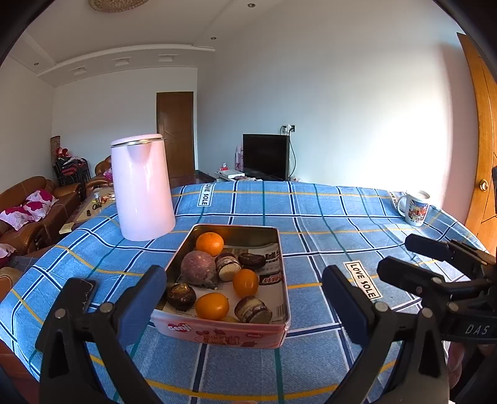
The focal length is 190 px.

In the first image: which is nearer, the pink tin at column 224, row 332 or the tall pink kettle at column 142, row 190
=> The pink tin
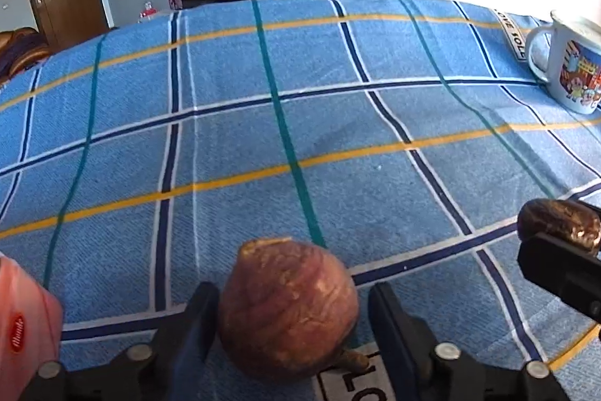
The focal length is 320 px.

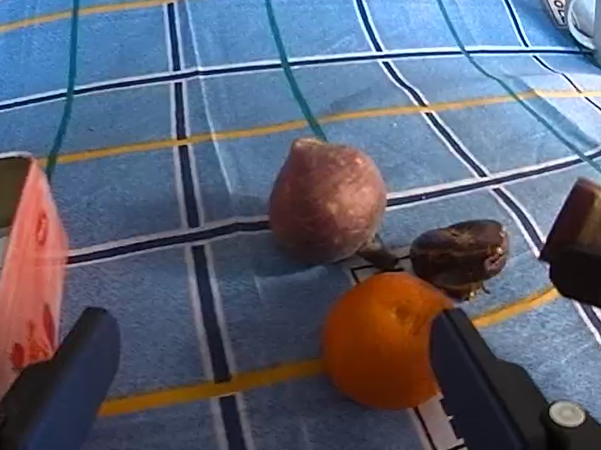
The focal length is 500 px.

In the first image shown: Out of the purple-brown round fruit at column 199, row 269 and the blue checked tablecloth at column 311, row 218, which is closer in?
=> The purple-brown round fruit
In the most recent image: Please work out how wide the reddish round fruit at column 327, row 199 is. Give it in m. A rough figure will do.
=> ~0.04 metres
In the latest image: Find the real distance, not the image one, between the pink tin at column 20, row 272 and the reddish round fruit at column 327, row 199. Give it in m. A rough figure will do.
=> ~0.11 metres
